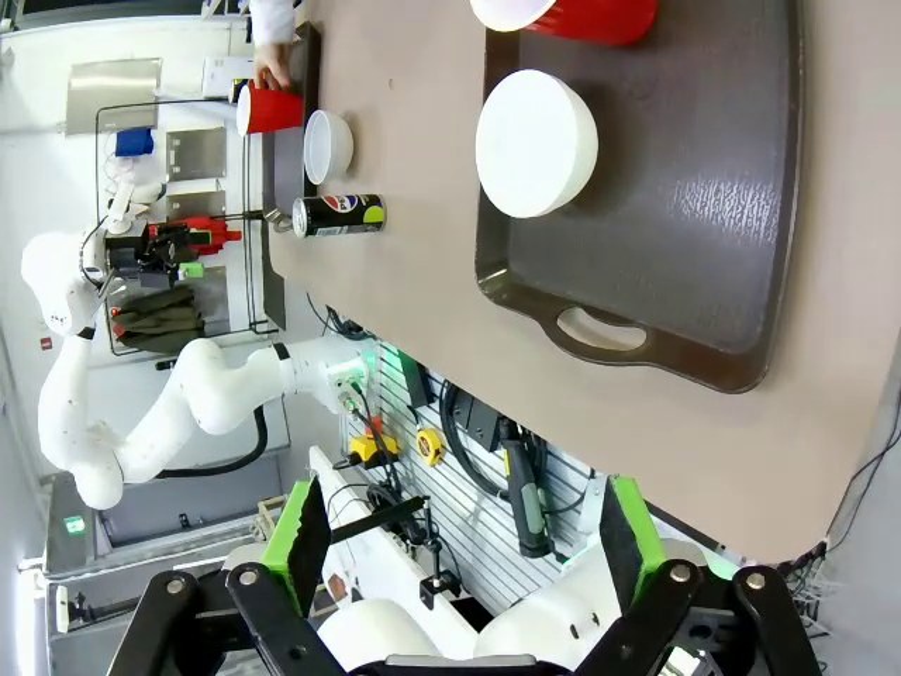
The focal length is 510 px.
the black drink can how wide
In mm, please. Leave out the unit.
48
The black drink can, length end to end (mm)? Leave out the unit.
123
